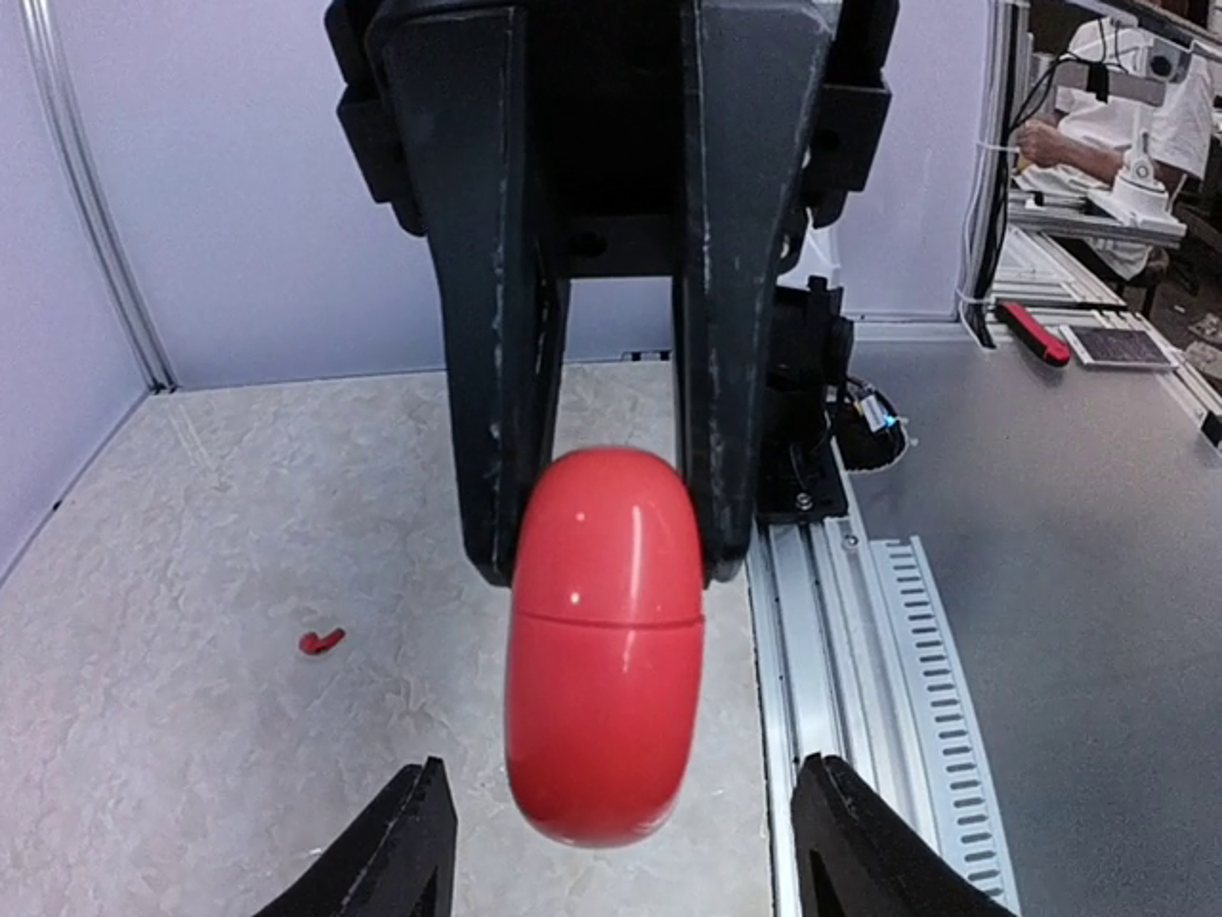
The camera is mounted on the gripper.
the red charging case, width
1: 4 cm
2: 7 cm
3: 2 cm
3
